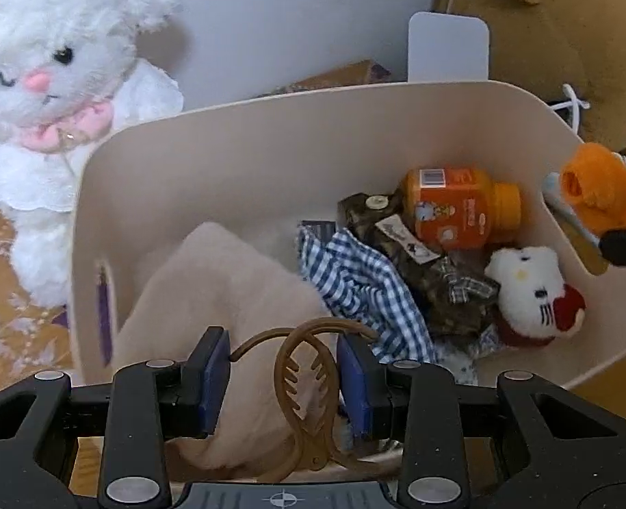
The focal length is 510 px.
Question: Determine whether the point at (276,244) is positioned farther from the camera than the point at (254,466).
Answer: yes

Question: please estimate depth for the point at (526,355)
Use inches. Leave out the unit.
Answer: 12.5

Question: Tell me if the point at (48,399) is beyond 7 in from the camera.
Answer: no

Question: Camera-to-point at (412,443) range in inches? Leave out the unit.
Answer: 3.0

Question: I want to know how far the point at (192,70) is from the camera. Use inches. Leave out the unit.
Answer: 16.6

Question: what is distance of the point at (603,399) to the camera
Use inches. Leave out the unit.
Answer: 12.4

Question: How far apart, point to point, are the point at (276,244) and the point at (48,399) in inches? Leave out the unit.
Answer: 11.1

